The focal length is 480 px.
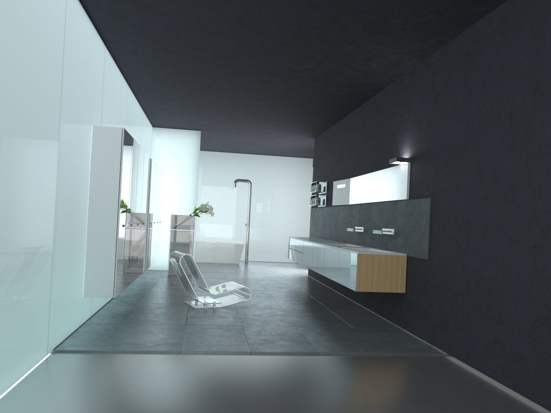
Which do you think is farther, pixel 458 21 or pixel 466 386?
pixel 458 21

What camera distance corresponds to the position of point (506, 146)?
4672 millimetres

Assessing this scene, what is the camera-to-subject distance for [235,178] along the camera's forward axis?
16715 millimetres

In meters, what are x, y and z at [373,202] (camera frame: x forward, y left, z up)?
(8.22, -1.69, 0.25)

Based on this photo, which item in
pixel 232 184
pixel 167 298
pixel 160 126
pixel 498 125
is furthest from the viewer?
pixel 232 184

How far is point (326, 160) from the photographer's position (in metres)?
11.7

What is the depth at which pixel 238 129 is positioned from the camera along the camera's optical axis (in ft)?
40.5

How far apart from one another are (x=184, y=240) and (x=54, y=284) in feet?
22.9

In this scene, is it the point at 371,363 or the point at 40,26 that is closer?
the point at 40,26

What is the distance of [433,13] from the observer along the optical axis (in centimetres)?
516

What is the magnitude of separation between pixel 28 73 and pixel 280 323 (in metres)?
4.47

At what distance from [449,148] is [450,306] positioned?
74.5 inches

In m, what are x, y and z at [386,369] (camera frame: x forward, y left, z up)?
(4.93, -1.15, -1.58)

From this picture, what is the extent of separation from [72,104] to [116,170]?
116 centimetres

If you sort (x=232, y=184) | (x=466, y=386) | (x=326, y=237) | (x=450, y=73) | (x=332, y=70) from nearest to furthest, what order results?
(x=466, y=386) → (x=450, y=73) → (x=332, y=70) → (x=326, y=237) → (x=232, y=184)

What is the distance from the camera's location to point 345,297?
961 centimetres

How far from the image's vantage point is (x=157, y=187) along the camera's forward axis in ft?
35.6

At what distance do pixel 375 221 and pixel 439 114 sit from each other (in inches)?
97.7

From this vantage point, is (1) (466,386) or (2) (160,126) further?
(2) (160,126)

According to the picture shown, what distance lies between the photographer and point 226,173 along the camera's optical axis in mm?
16674

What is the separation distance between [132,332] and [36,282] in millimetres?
1783

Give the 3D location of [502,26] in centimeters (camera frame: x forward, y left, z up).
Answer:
(484, -230, 194)

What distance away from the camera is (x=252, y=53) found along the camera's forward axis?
6.67 meters
